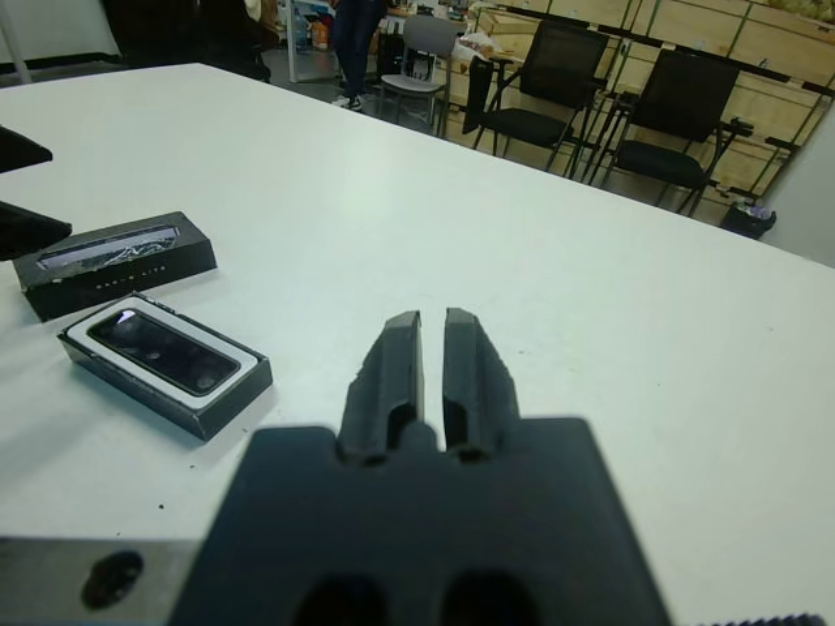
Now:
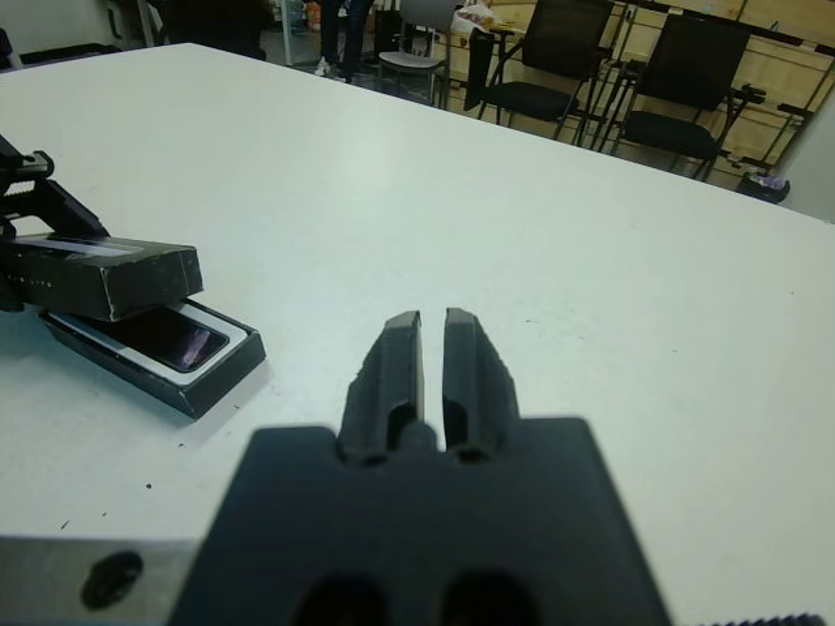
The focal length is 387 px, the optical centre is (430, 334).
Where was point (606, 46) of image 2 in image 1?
[600, 77]
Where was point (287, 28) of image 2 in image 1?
[292, 46]
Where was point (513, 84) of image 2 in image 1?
[510, 110]
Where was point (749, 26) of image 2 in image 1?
[738, 63]
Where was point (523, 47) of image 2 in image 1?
[521, 75]
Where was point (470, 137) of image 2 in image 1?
[466, 166]
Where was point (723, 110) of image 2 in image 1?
[712, 141]
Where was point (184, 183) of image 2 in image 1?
[194, 206]
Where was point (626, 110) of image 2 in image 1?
[619, 139]
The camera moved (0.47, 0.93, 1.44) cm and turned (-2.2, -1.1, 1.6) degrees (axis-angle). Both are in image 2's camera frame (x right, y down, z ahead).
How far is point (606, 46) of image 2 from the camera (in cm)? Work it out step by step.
Match in image 1: (600, 77)
Lens distortion: small
Without the rotation = (600, 77) rotated by (2.2, 1.1, -1.6) degrees = (606, 48)
Shift in y = 48 − 46 = 2 px, too small to triangulate
Depth by eye ≈ 219.9 cm
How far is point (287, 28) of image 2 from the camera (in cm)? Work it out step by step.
Match in image 1: (292, 46)
Lens distortion: small
Without the rotation = (292, 46) rotated by (2.2, 1.1, -1.6) degrees = (288, 28)
Shift in x = 288 − 287 = 1 px, too small to triangulate
Depth by eye ≈ 318.9 cm
